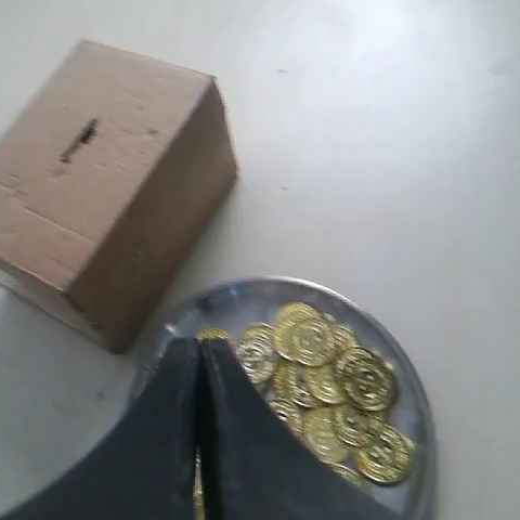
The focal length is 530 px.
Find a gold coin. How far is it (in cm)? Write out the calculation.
Location: (386, 463)
Endpoints: (366, 476), (406, 442)
Apparent size = √((406 − 366)² + (476 − 442)²) = 52 px
Actual size ≈ 3.2 cm
Depth = focal length × actual size ÷ apparent size = 530 × 3.2 ÷ 52 = 32.6 cm
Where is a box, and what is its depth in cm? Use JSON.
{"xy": [82, 213], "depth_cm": 35.3}
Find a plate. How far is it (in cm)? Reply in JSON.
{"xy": [236, 303], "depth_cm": 40.6}
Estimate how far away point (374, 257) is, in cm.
40.7
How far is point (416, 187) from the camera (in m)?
0.43
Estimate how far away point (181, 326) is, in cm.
40.5
